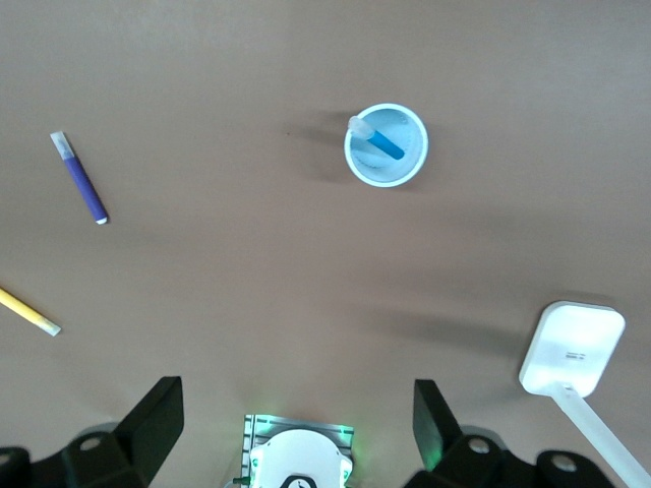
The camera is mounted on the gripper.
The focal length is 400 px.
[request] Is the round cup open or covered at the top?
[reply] Open at the top.
[request] Given the point at (54,260) and the blue marker @ (382,141), return the one farther from the camera.
[reply] The point at (54,260).
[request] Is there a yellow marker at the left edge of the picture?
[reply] Yes, a yellow marker is partly in view at the left edge.
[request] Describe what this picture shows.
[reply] A robot gripper hovers over a plain brownish surface with a few markers, a small round cup and a white object with a long handle or strip.
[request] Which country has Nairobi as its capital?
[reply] Kenya
[request] Camera distance of the point at (300,223)? Round it. Say it as you would aloud.
[reply] Fifty-six centimetres.
